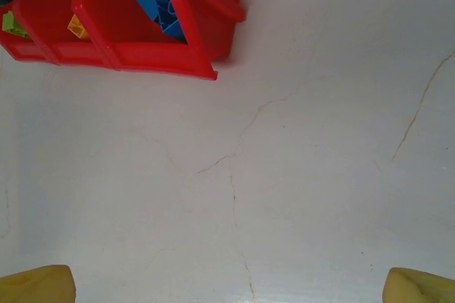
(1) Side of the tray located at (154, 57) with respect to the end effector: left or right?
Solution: Left
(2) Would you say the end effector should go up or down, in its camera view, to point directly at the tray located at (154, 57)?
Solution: Up
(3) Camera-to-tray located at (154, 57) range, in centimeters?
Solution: 26.4 centimetres
